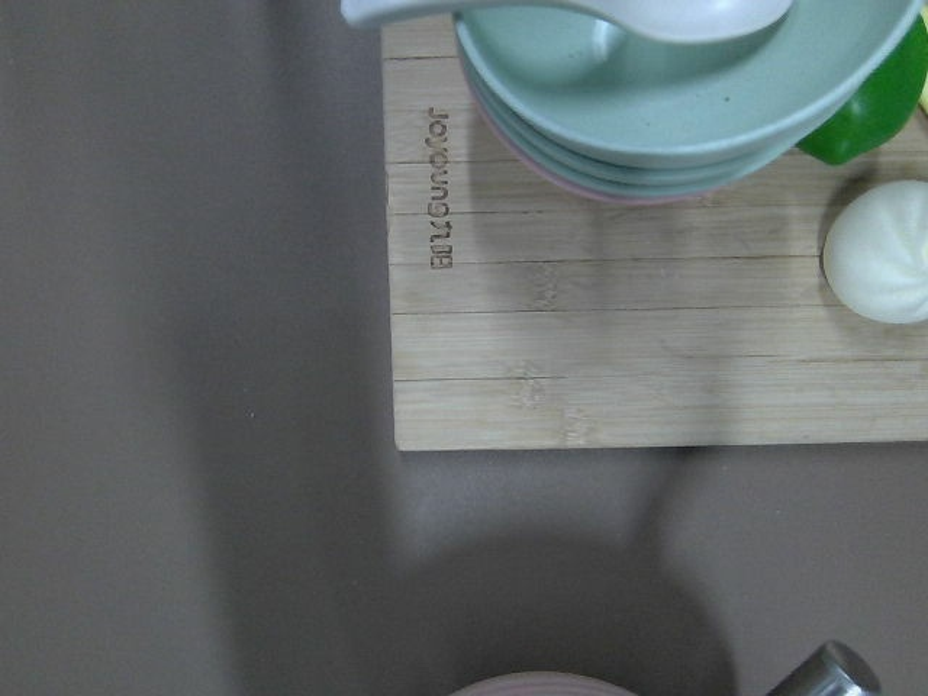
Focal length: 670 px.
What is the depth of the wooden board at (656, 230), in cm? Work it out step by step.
Physical size ≈ 19.9 cm
Edges: (388, 234), (826, 228)
Apparent size = sqrt((826 - 388)^2 + (234 - 228)^2) = 438 px
Depth = focal length * physical size / apparent size = 670 * 19.9 / 438 = 30.4 cm
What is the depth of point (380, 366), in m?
0.322
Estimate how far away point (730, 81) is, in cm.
23.6
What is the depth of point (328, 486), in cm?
32.8
